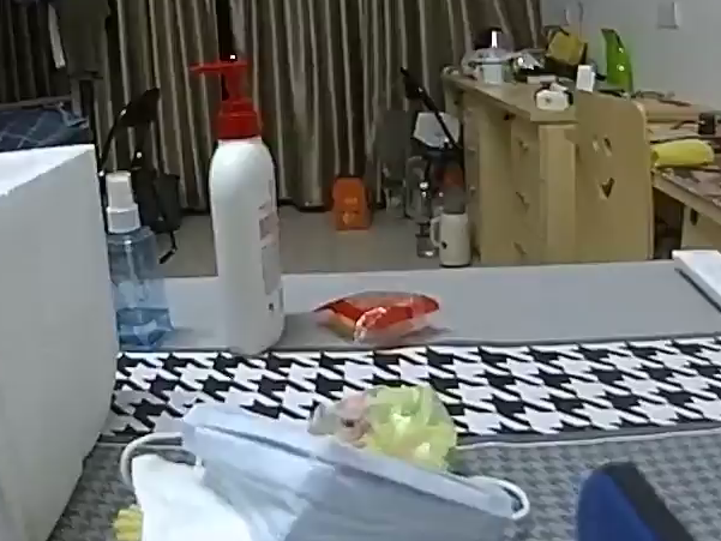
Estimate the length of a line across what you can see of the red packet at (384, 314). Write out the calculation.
True size: about 8.4 cm
Opposite edges: (324, 320), (438, 309)
Size in pixels = sqrt((438 - 324)^2 + (320 - 309)^2) = 115 px
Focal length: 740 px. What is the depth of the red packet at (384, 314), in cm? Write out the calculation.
Depth = focal length * true size / size in pixels = 740 * 8.4 / 115 = 54.1 cm
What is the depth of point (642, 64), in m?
2.310
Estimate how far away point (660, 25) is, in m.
2.121
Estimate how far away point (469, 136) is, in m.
2.935
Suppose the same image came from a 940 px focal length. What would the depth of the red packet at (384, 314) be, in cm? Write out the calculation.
Depth = focal length * true size / size in pixels = 940 * 8.4 / 115 = 68.7 cm
